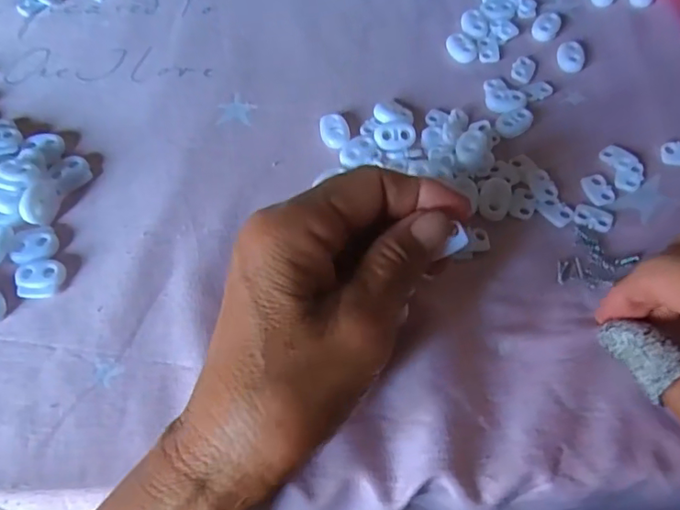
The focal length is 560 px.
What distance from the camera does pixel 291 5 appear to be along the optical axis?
0.359m

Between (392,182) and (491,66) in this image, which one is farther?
(491,66)

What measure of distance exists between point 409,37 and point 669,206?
17.7 centimetres

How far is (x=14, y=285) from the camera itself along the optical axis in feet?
0.855

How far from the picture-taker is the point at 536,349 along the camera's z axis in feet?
0.796

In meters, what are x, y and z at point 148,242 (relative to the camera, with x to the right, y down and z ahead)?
(-0.094, -0.006, 0.273)

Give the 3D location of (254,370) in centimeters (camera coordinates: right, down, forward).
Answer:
(-2.6, 3.5, 17.1)

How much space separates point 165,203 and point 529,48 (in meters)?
0.231

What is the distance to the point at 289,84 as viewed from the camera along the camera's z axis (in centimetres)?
32.6

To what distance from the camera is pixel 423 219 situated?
0.693ft

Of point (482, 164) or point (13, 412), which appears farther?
point (482, 164)

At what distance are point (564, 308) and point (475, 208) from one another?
2.49 inches

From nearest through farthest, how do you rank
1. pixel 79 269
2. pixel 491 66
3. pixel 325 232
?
pixel 325 232
pixel 79 269
pixel 491 66

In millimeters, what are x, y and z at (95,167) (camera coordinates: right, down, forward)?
(-130, -47, 297)

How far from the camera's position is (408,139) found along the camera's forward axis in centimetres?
29.8

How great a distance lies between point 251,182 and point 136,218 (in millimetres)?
61

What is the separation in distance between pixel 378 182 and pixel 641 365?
0.128 meters

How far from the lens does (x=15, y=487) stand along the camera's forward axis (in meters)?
0.223

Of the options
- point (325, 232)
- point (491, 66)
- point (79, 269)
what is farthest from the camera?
point (491, 66)

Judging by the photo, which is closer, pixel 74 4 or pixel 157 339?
pixel 157 339

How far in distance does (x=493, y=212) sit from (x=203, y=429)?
0.567 ft

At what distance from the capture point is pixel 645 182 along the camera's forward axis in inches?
11.29

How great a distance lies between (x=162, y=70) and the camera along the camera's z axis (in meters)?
0.333
